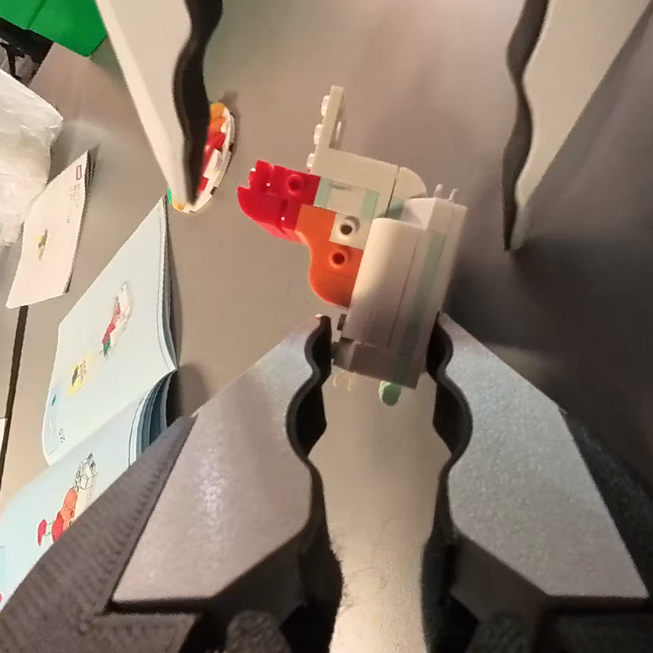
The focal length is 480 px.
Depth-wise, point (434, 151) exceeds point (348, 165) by 1.5 inches.
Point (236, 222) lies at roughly 10.3 inches from the camera.
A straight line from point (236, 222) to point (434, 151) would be 4.8 inches long.
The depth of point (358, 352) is 4.9 inches.
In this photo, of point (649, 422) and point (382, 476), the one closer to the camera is point (649, 422).
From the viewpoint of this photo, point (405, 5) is 8.0 inches away.
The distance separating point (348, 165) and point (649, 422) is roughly 3.9 inches.
